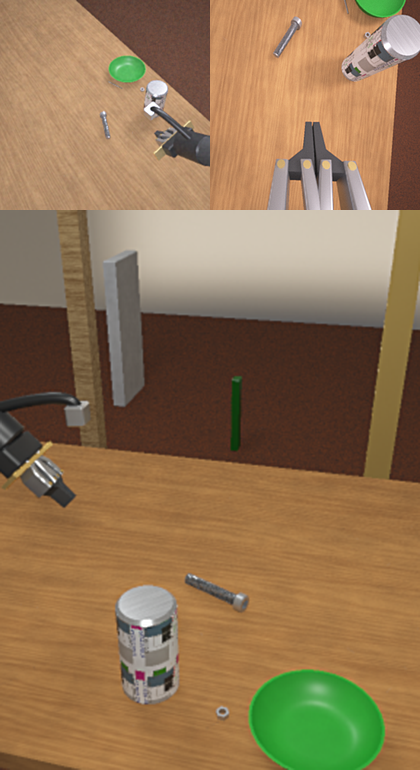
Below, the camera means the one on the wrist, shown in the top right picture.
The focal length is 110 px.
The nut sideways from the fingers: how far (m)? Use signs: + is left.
-0.154

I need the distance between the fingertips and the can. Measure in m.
0.158

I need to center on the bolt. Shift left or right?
left

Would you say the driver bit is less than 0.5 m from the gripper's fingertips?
yes

